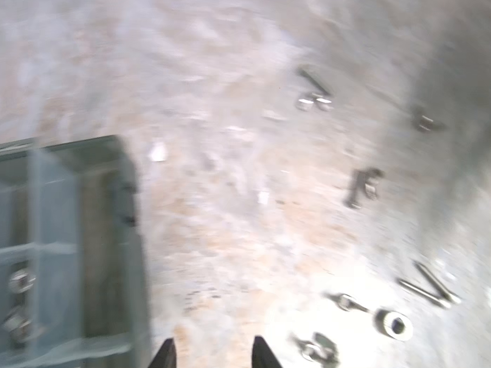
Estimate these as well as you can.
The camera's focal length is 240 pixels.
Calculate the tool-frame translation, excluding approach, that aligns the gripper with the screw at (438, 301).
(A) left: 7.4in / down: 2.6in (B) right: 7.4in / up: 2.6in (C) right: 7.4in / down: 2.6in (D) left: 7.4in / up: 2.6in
(C) right: 7.4in / down: 2.6in
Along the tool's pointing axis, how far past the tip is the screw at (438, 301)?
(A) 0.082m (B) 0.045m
(A) 0.082m
